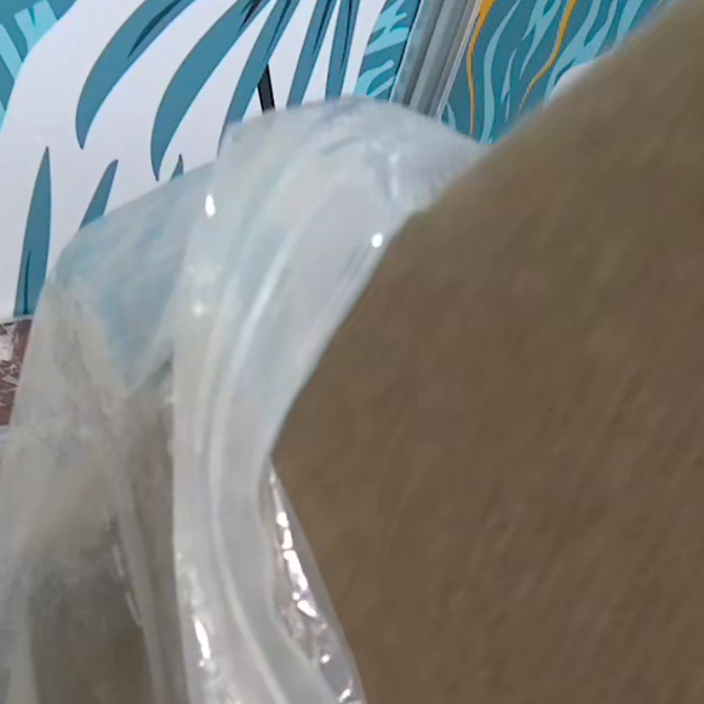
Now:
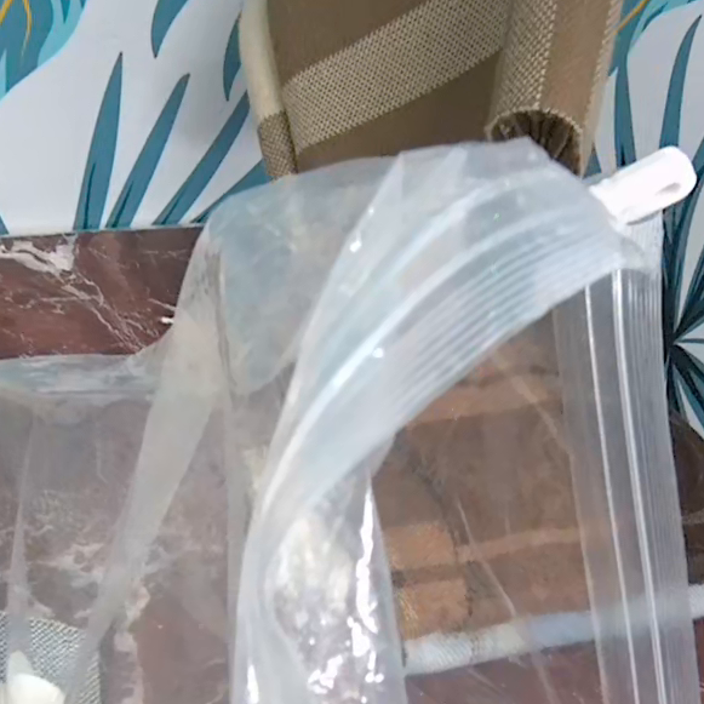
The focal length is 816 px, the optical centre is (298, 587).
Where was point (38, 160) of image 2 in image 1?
out of view
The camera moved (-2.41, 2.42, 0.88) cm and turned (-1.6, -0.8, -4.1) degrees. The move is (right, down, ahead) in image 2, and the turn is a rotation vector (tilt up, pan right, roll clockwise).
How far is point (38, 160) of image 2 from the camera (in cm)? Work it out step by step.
Match in image 1: out of view, so can't triangulate
Depth by eye ≈ 54.4 cm
